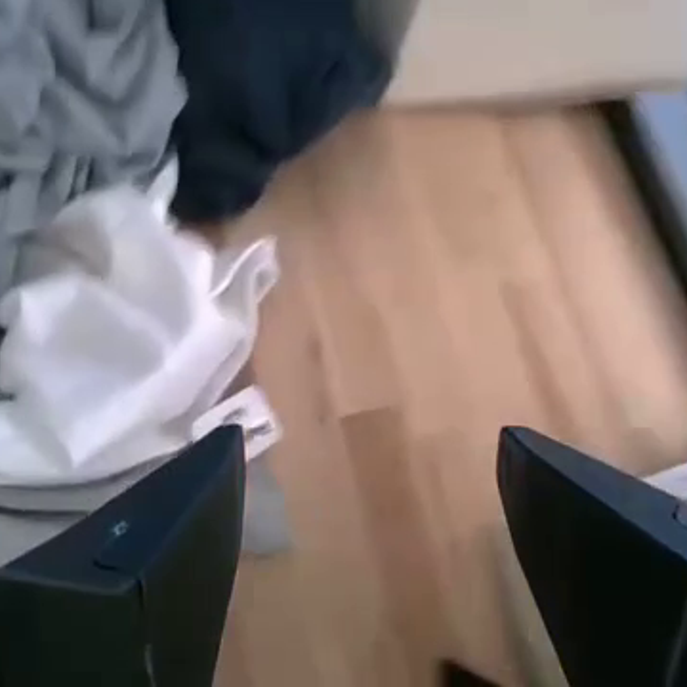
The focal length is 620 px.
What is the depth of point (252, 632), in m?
0.32
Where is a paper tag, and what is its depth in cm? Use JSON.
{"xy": [262, 432], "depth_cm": 34.5}
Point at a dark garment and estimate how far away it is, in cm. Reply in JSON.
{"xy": [283, 65], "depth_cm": 36.1}
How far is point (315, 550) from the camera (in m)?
0.34
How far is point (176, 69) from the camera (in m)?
0.35
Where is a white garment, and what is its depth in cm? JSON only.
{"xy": [126, 313], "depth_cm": 28.8}
